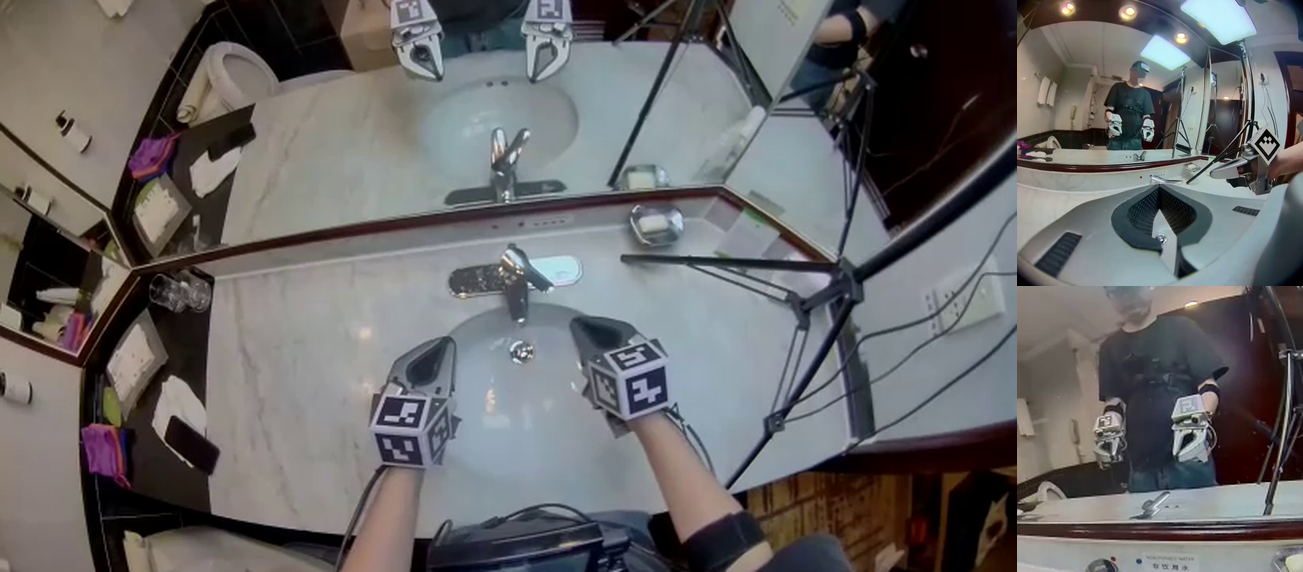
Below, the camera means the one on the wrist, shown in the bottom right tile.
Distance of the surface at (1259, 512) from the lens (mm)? 574 millimetres
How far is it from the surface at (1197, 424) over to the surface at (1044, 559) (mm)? 531 millimetres
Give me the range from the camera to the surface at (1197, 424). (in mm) 592 millimetres
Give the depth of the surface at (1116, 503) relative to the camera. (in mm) 842 millimetres
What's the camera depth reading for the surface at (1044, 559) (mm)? 352 millimetres
